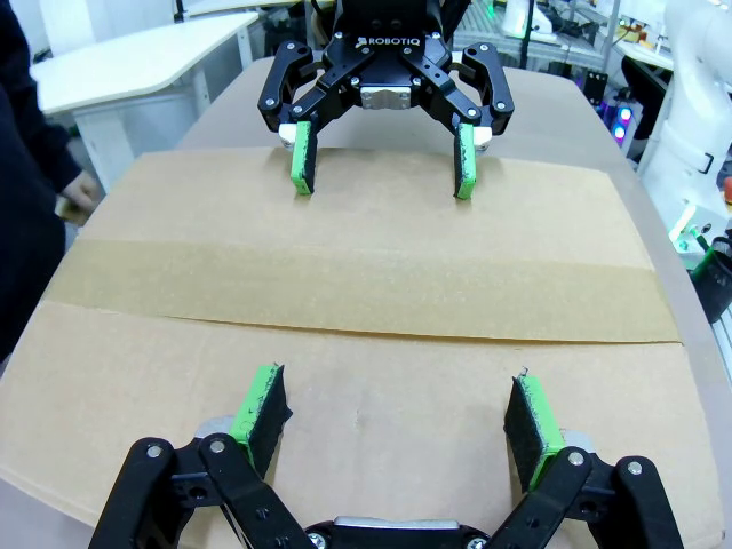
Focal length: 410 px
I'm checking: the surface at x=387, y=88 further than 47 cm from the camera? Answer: no
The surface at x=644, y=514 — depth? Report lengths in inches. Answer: I'd say 2.7 in.
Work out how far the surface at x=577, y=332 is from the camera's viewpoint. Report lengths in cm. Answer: It's 15.9 cm away.
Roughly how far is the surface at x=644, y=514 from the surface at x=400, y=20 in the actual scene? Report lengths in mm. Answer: Just about 253 mm.
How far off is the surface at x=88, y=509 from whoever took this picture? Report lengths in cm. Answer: 10.8 cm.
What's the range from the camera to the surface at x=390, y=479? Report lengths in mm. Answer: Somewhere near 124 mm.
